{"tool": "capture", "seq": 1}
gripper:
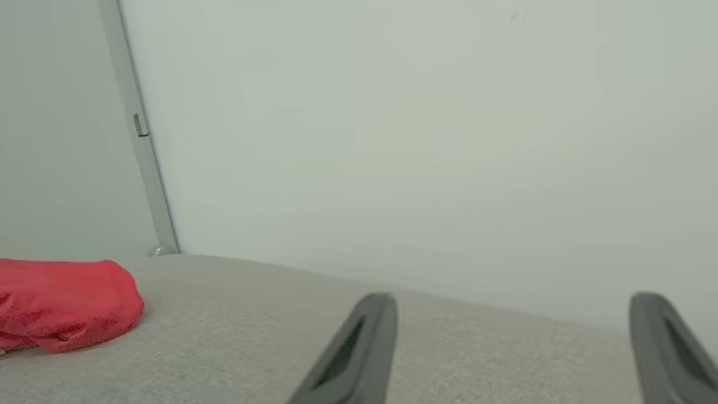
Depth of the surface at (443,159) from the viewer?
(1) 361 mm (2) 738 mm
2
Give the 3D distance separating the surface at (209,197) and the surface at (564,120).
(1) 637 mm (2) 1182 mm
1
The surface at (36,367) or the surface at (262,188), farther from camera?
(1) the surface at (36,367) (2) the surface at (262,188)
2
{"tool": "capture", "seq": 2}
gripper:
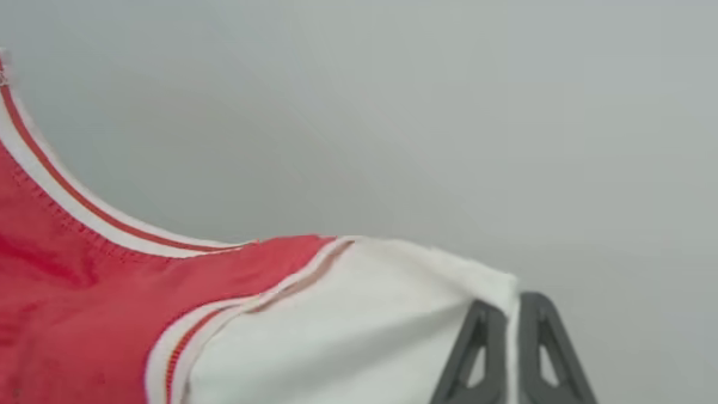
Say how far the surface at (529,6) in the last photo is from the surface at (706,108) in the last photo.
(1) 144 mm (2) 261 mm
1
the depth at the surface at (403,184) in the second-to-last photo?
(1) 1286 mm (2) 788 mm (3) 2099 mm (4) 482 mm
2
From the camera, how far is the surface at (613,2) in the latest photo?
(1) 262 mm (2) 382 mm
2
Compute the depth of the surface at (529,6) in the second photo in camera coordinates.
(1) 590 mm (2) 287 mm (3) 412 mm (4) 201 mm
3
